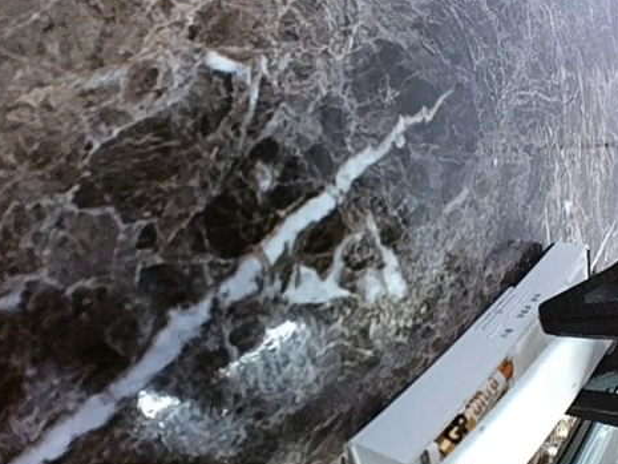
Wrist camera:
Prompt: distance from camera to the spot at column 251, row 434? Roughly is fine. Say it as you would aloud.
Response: ten centimetres

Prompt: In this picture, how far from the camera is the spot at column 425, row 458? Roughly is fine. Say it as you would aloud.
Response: ten centimetres

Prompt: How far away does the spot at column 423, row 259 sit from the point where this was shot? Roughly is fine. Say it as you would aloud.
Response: fourteen centimetres

